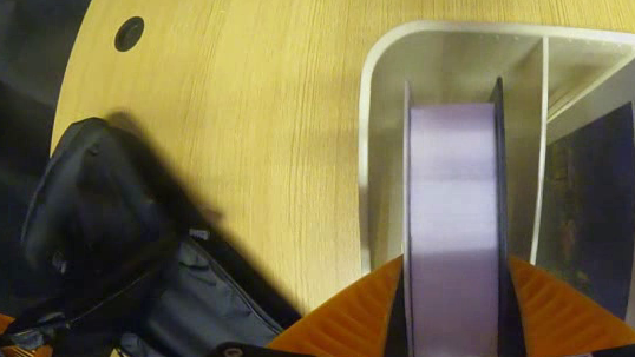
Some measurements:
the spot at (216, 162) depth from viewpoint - 39 cm.
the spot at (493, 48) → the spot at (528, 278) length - 12 cm.
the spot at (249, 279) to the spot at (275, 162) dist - 13 cm.
